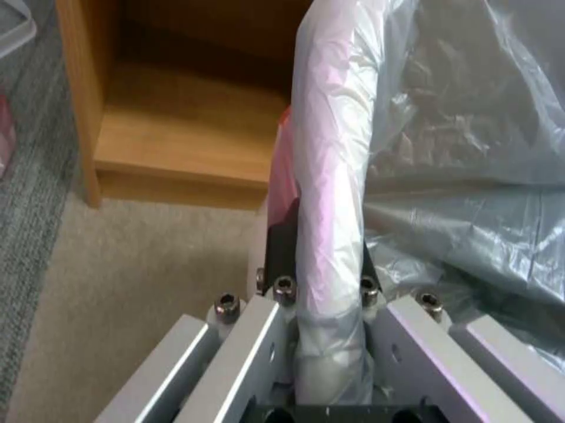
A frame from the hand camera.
- d(the surface at (x=220, y=29), the surface at (x=15, y=379)): 54.3 centimetres
- the surface at (x=68, y=126) depth value: 46.7 centimetres
- the surface at (x=179, y=206) range from camera: 45.8 centimetres
- Distance (the surface at (x=167, y=296), the surface at (x=68, y=126)): 28.8 centimetres
